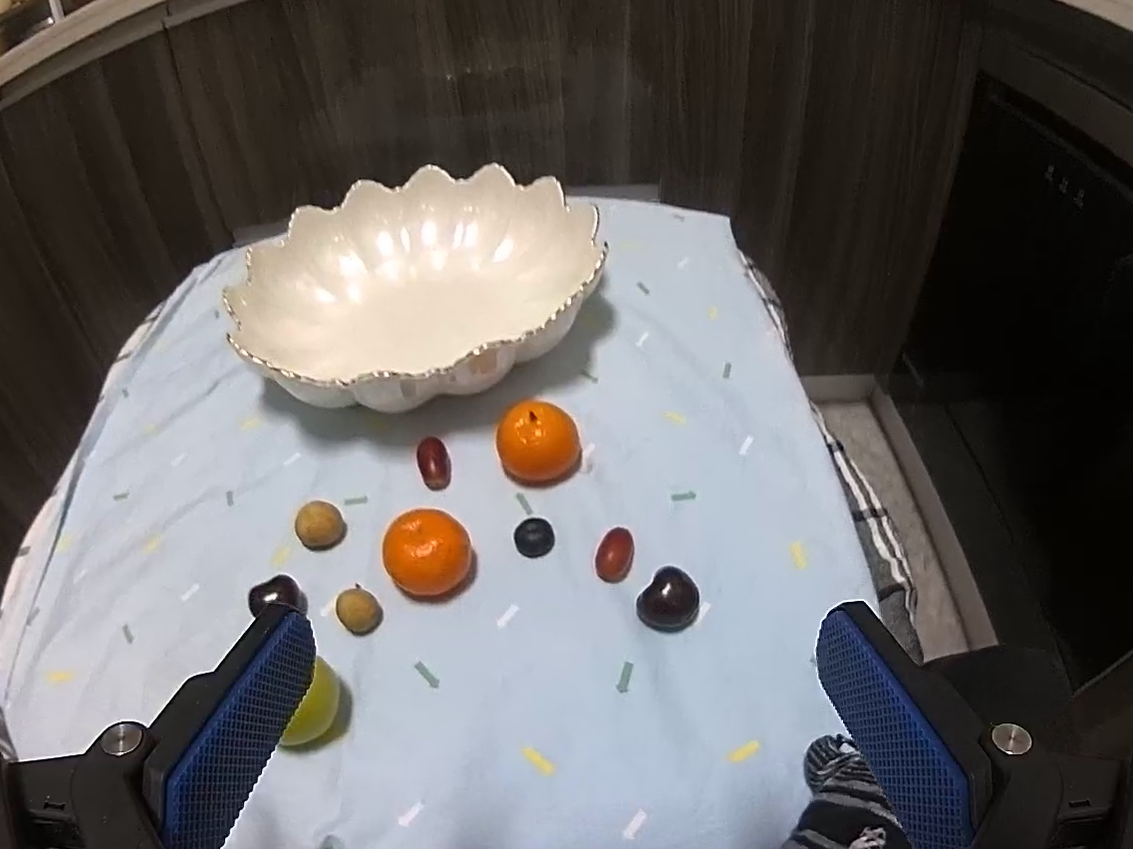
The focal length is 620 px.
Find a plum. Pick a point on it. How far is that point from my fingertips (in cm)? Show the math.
Where the fingertips would meet: pixel (570, 598), depth ≈ 12.9 cm
Plum: pixel (669, 598), depth ≈ 27.7 cm
Forward = object depth - fingertip depth = 27.7 - 12.9 = 14.8 cm
Right of the fingertips ≈ 4.7 cm
Down from the fingertips ≈ 4.3 cm
Straight-line distance = √(forward² + right² + down²) = √(14.8² + 4.7² + 4.3²) = 16.1 cm
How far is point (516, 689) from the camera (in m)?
0.27
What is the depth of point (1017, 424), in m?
0.59
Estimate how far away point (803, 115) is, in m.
0.64
